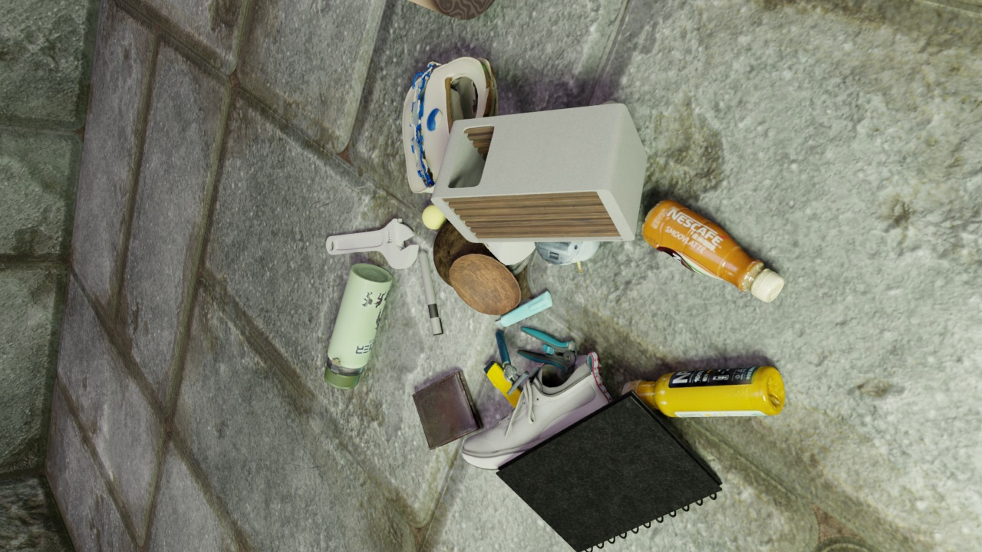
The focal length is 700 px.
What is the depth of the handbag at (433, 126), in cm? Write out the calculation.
Opposite edges: (492, 66), (406, 171)
Actual span across the line of sight ≈ 19.8 cm
Span in the image = √((492 - 406)² + (171 - 66)²) = 136 px
Depth = focal length · actual span / span in the image = 700 · 19.8 / 136 = 101.9 cm
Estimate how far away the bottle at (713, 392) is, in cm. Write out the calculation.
Opposite edges: (622, 392), (784, 388)
Actual span across the line of sight ≈ 18.8 cm
Span in the image = √((784 - 622)² + (392 - 388)²) = 162 px
Depth = focal length · actual span / span in the image = 700 · 18.8 / 162 = 81.2 cm
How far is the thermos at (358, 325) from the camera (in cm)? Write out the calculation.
Opposite edges: (373, 264), (337, 388)
Actual span across the line of sight ≈ 23.3 cm
Span in the image = √((373 - 337)² + (388 - 264)²) = 129 px
Depth = focal length · actual span / span in the image = 700 · 23.3 / 129 = 126.4 cm
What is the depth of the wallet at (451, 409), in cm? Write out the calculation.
Opposite edges: (434, 381), (457, 440)
Actual span across the line of sight ≈ 10.2 cm
Span in the image = √((457 - 434)² + (440 - 381)²) = 63 px
Depth = focal length · actual span / span in the image = 700 · 10.2 / 63 = 113.3 cm
